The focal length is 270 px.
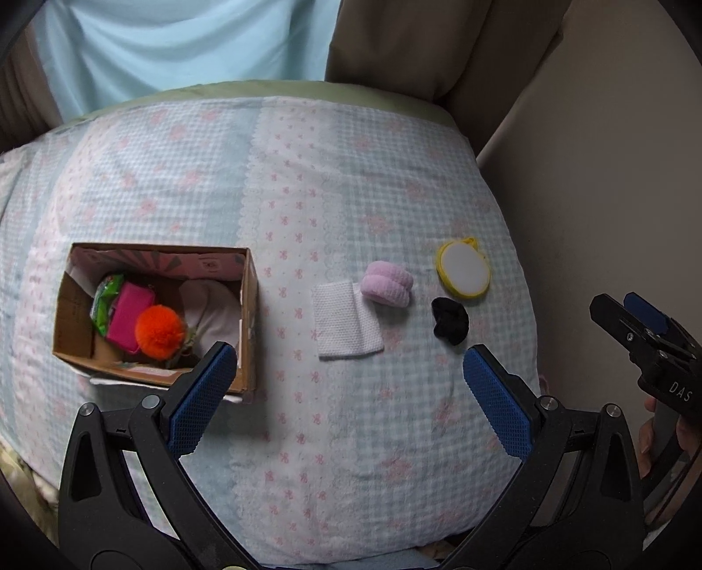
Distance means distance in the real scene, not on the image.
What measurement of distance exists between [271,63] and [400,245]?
795 mm

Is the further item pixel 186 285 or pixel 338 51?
pixel 338 51

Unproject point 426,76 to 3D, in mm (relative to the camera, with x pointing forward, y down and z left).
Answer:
(576, -528, -204)

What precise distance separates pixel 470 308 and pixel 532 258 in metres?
0.327

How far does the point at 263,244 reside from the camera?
1.338 ft

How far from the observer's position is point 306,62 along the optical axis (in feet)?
2.321

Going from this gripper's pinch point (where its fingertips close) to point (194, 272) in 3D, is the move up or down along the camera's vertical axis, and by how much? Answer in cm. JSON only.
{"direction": "up", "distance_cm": 3.0}

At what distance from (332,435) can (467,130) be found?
0.874 metres

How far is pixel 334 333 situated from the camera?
36.8 centimetres

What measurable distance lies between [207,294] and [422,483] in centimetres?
42.3

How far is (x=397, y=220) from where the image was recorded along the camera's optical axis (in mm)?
472

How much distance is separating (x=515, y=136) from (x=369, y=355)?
72.7 cm

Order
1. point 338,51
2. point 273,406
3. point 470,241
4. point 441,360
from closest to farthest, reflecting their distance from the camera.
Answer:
1. point 273,406
2. point 441,360
3. point 470,241
4. point 338,51

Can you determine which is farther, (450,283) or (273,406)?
(450,283)

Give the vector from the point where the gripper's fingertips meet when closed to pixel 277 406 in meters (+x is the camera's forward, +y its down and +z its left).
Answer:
(0.187, 0.148, 0.100)

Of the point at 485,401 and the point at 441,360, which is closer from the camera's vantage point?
the point at 485,401

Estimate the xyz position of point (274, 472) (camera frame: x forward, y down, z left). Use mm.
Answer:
(276, 271, 104)

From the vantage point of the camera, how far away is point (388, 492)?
286 millimetres

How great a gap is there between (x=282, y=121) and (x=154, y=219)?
0.339 metres

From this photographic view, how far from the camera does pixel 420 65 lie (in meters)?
0.549

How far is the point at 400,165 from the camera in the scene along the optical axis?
0.530m

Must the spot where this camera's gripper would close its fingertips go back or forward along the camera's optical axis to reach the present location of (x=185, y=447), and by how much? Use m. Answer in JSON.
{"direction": "back", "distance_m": 0.071}

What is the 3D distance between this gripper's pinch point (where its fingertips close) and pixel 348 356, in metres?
0.251

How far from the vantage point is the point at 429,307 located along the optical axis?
1.373 ft

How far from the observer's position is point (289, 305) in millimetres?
380

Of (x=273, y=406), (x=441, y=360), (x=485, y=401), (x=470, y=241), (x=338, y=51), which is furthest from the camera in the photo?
(x=338, y=51)

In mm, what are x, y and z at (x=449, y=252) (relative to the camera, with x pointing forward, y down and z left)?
(447, -30, -169)
